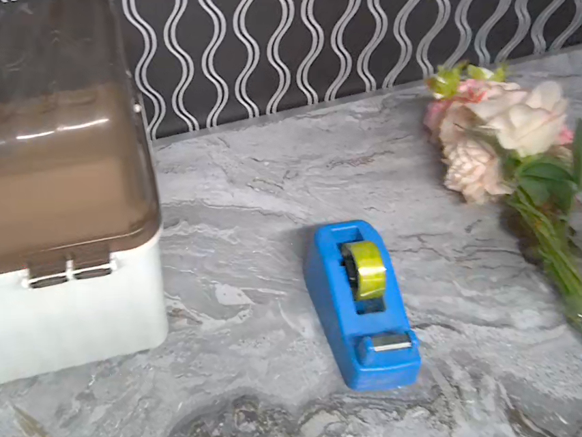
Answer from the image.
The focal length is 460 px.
is the spot at (x=58, y=361) closer than 200 millimetres to the camera

no

is the spot at (x=374, y=364) closer than 600 millimetres to the camera

yes

is the spot at (x=179, y=235) closer than 1100 millimetres to the camera

yes

is the spot at (x=30, y=158) closer than 400 millimetres to the camera

yes

is the spot at (x=59, y=343) closer than 700 millimetres to the camera

yes

is the spot at (x=381, y=280) closer than 200 millimetres to the camera

no

Estimate the real-world distance between the spot at (x=59, y=343) and the spot at (x=179, y=235). Measure in mm.

about 161 millimetres

